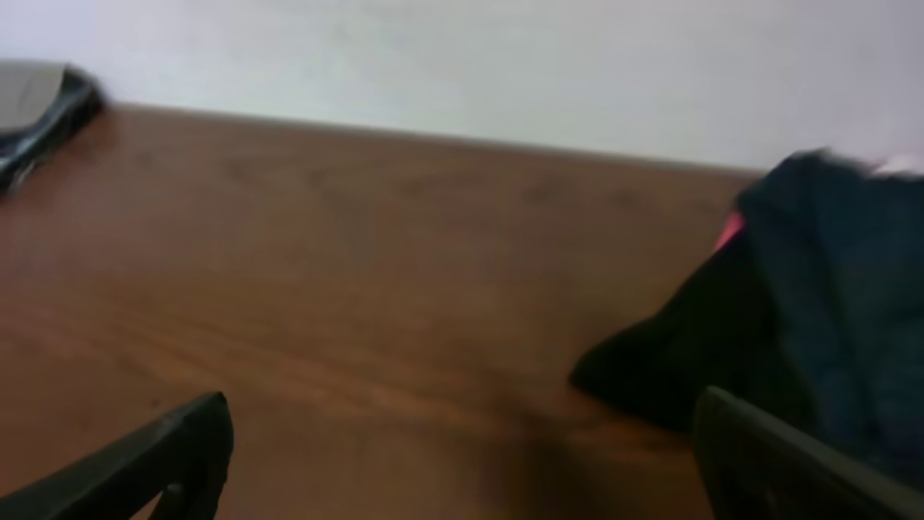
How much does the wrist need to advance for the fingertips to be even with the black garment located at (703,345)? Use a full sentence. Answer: Measured along the approach axis, the fingertips are short of the black garment located at (703,345) by 20.7 cm.
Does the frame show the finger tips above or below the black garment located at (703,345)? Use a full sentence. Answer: In the frame, the finger tips are below the black garment located at (703,345).
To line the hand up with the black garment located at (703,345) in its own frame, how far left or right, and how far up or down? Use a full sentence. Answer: To center the black garment located at (703,345) on the tool axis, the gripper moves 17.5 cm to the right and 12.4 cm down.
